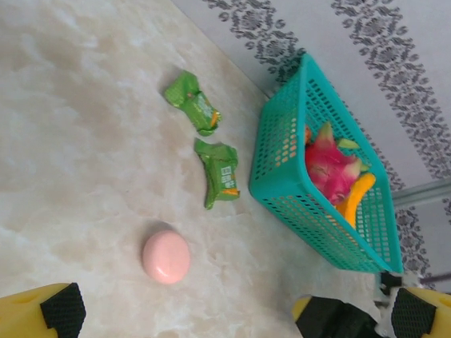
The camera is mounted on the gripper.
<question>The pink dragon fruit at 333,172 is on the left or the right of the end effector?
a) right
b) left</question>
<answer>a)</answer>
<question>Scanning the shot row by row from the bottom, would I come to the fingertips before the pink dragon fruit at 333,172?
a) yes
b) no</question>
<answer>a)</answer>
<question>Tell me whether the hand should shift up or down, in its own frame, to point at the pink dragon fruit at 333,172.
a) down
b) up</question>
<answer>a)</answer>
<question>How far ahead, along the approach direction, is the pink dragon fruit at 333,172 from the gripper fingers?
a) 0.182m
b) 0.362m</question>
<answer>b)</answer>
